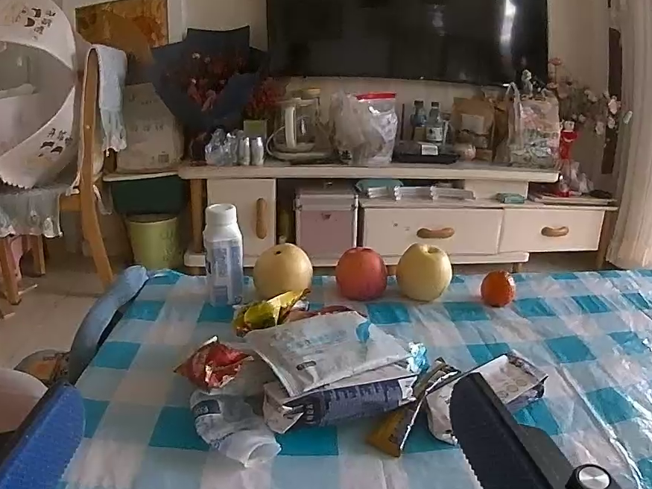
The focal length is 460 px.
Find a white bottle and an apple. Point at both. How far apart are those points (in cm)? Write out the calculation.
White bottle: pixel (223, 256), depth ≈ 58.8 cm
Apple: pixel (361, 273), depth ≈ 60.1 cm
Difference in the image plane ≈ 18.3 cm
Depth difference = 60.1 − 58.8 = 1.3 cm
Straight-line distance = √(difference in the image plane² + depth difference²) = √(18.3² + 1.3²) = 18.3 cm
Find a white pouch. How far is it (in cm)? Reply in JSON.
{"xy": [326, 349], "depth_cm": 40.8}
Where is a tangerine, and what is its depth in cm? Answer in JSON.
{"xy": [497, 288], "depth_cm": 57.2}
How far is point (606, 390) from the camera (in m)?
0.38
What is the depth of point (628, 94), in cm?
141.0
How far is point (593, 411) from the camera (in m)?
0.36
